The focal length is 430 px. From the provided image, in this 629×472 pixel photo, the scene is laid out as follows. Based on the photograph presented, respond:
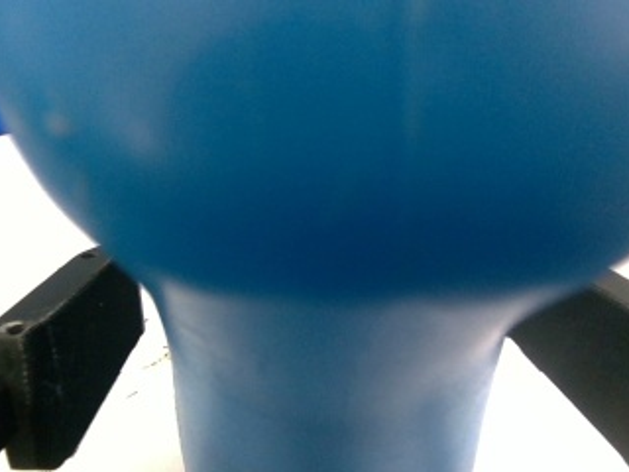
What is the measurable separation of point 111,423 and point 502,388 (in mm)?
150

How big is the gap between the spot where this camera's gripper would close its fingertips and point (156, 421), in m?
0.09

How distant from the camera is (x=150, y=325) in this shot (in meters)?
0.19

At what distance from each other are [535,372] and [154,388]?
0.501ft

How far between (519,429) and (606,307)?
0.336ft

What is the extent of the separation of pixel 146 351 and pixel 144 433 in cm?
3.8

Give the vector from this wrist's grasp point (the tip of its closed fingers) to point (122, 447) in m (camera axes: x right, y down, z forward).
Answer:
(-0.068, 0.067, 0.033)

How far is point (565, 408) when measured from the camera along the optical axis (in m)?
0.17

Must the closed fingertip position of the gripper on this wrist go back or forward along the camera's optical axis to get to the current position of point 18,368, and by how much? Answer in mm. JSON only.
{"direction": "back", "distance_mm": 53}

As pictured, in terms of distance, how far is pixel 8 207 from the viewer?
26.0 cm

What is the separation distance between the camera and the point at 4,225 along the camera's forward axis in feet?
0.81

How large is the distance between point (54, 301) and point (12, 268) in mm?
191

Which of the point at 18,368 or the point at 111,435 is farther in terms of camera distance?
the point at 111,435

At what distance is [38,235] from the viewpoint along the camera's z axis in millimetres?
239

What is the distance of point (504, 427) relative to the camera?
15.9cm

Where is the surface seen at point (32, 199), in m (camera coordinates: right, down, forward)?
(-0.187, -0.024, 0.268)

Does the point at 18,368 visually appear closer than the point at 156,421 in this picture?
Yes

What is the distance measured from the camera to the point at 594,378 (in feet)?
0.26

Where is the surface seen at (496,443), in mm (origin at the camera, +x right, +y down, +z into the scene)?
(63, 73, 154)

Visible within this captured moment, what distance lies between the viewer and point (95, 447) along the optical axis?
145 millimetres

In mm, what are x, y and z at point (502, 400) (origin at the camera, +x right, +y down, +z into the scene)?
(71, 63, 168)

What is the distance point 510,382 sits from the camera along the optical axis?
0.571 feet
